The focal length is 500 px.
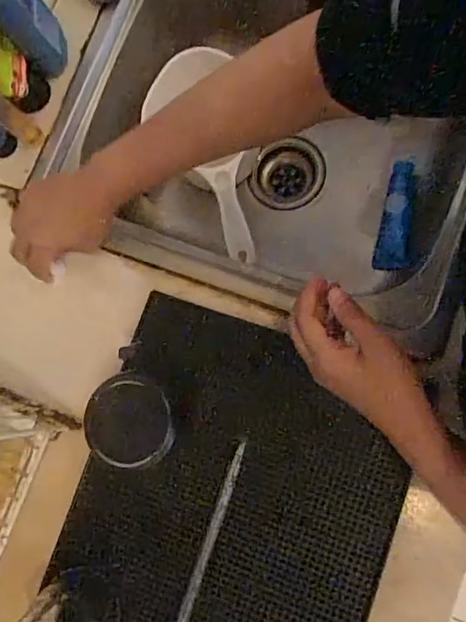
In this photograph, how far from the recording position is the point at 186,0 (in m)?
0.613

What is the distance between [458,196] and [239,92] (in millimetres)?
243

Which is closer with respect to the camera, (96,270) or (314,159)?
(96,270)

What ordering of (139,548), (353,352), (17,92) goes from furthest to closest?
(17,92), (139,548), (353,352)

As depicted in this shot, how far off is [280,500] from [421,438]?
0.537 feet

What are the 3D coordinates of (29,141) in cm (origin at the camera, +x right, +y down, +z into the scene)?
(-22.6, -18.8, 55.4)

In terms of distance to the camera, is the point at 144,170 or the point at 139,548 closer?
the point at 144,170

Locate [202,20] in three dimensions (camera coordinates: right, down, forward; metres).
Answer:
(-0.038, -0.369, 0.634)

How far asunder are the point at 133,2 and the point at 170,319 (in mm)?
390

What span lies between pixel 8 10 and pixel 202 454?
471 mm

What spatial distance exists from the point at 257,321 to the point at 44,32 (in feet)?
1.239

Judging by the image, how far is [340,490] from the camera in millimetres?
461

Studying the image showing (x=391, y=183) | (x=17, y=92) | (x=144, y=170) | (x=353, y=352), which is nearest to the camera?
(x=353, y=352)

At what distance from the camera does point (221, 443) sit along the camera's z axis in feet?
1.550

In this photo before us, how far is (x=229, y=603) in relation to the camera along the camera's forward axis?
0.462 m

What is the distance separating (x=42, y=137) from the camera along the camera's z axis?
56.0 centimetres

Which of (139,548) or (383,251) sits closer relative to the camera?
(139,548)

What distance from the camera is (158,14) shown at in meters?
0.625

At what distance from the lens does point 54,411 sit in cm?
50.6

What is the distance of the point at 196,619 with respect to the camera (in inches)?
18.15

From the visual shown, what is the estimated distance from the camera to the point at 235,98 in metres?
0.386

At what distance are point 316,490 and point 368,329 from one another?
0.179 metres

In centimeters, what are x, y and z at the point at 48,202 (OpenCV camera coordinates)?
(-17.8, -10.5, 48.3)
